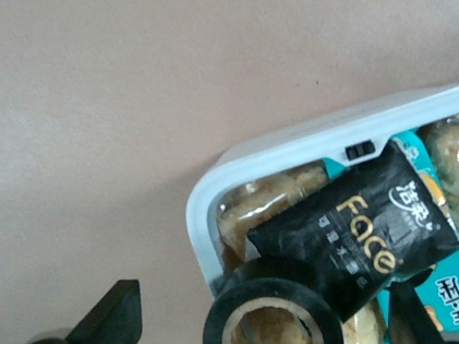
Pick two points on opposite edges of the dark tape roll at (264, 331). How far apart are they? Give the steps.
Real size ≈ 4.9 cm
Edges: (204, 331), (341, 331)
Size in pixels = 341 − 204 = 137 px
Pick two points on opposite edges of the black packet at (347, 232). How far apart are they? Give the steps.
Real size ≈ 4.6 cm
Edges: (321, 190), (381, 286)
Size in pixels = √((381 − 321)² + (286 − 190)²) = 113 px
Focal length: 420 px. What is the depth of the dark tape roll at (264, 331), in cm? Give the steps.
Depth = focal length × real size ÷ size in pixels = 420 × 4.9 ÷ 137 = 15.0 cm
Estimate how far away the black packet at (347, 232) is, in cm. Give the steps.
Depth = focal length × real size ÷ size in pixels = 420 × 4.6 ÷ 113 = 17.1 cm
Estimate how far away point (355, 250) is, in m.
0.170
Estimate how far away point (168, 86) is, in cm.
26.9
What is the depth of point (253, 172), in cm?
16.3
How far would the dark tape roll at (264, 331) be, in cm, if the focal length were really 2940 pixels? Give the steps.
Depth = focal length × real size ÷ size in pixels = 2940 × 4.9 ÷ 137 = 105.2 cm
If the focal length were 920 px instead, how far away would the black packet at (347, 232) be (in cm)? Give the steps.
Depth = focal length × real size ÷ size in pixels = 920 × 4.6 ÷ 113 = 37.5 cm
